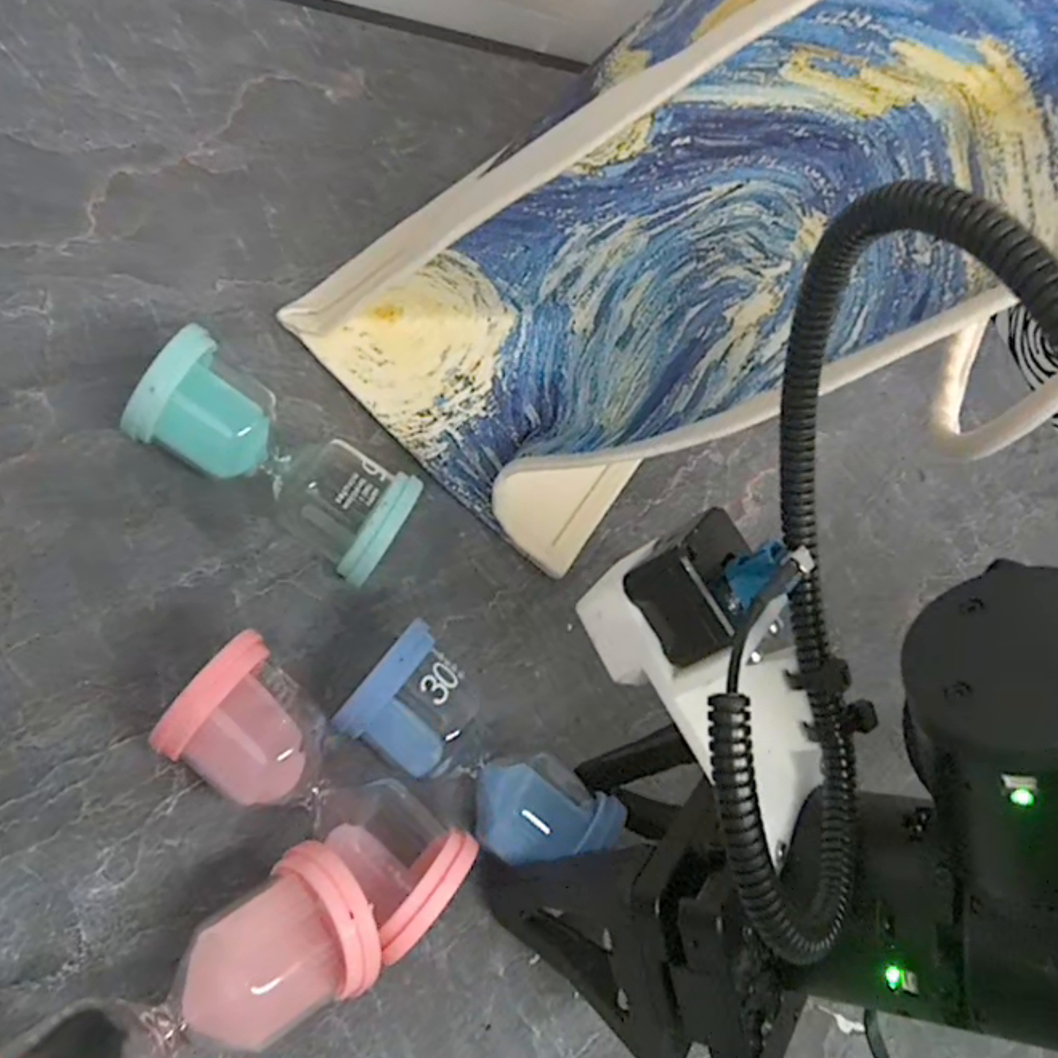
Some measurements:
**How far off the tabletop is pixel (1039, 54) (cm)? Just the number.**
26.3

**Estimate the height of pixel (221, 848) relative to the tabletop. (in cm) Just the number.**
0.0

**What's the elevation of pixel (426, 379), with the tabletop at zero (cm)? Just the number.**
2.0

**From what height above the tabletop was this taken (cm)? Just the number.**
35.2

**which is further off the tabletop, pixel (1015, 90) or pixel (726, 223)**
pixel (1015, 90)

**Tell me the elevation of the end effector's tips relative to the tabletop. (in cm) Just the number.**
26.2

